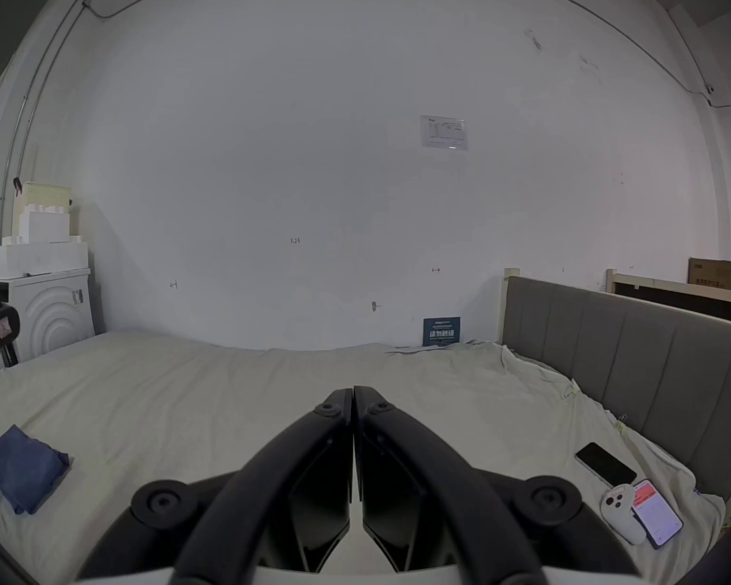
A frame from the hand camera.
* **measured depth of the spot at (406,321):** 47.2 in
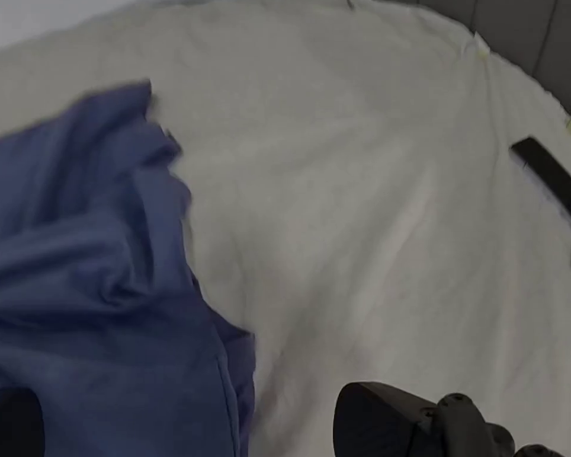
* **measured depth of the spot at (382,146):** 11.5 in
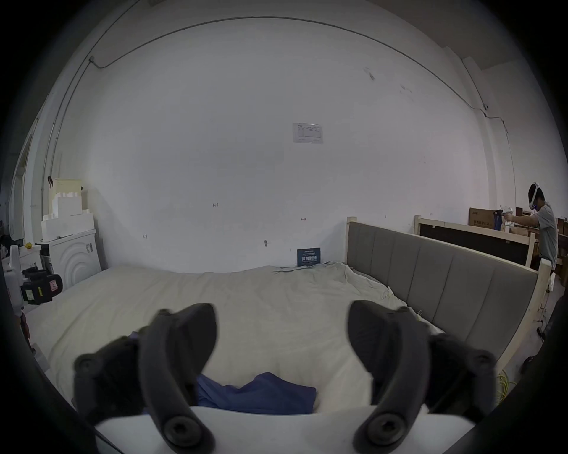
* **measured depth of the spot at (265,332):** 20.4 in
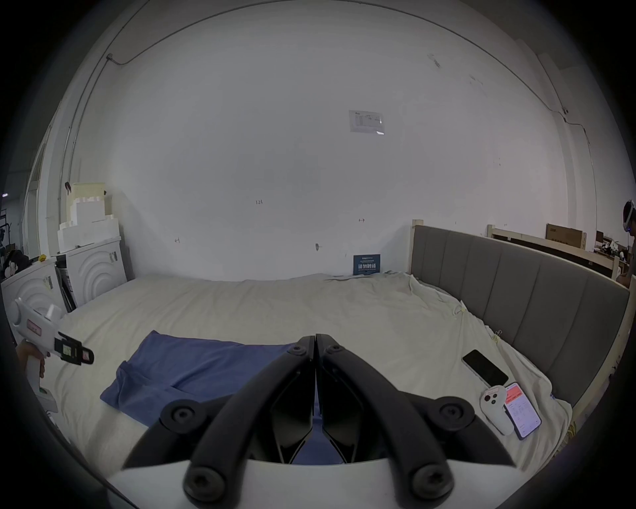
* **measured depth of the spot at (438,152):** 40.2 in
